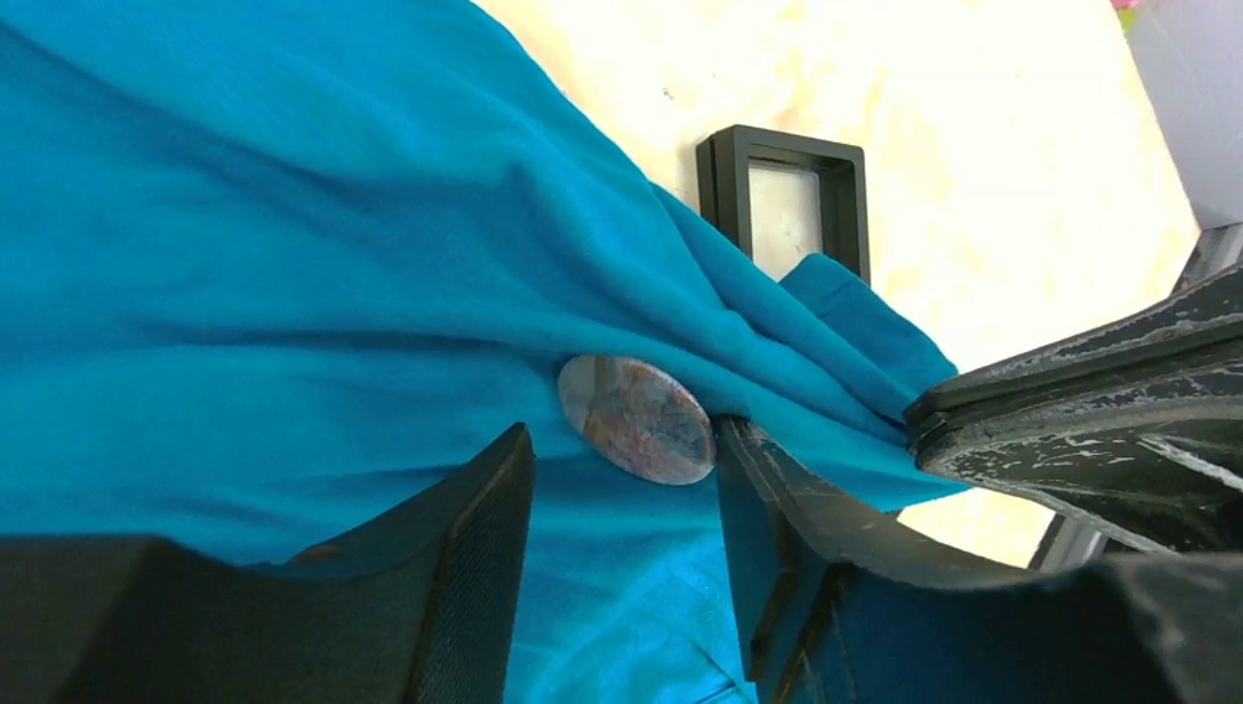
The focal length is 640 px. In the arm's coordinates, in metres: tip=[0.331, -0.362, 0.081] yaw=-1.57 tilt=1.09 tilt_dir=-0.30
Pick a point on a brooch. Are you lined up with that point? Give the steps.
Brooch: at (639, 418)
Spot straight below the gripper: (631, 434)
Error right in the image ~ 0.000 m
Error up in the image ~ 0.003 m
Image right, in the arm's axes = (cos(yaw), sin(yaw)) = (cos(-1.57), sin(-1.57)) = (0.001, -1.000)
Image up, in the arm's axes = (-sin(yaw), cos(yaw)) = (1.000, 0.001)
Move = error right * image right + error up * image up = 0.000 * (0.001, -1.000) + 0.003 * (1.000, 0.001) = (0.003, 0.000) m
New position = tip + move = (0.331, -0.362) + (0.003, 0.000) = (0.334, -0.362) m
Distance to move = sqrt(0.003**2 + 0.000**2) = 0.003 m
Lined up (within 0.02 m)? 0.003 < 0.02, so yes
